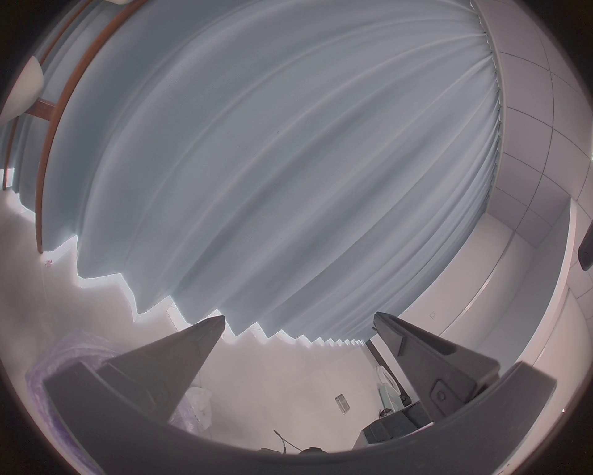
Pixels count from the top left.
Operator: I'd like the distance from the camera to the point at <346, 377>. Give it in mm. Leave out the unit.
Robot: 930
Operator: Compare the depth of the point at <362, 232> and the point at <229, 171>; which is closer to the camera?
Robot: point at <229, 171>
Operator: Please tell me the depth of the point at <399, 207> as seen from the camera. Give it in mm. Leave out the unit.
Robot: 576
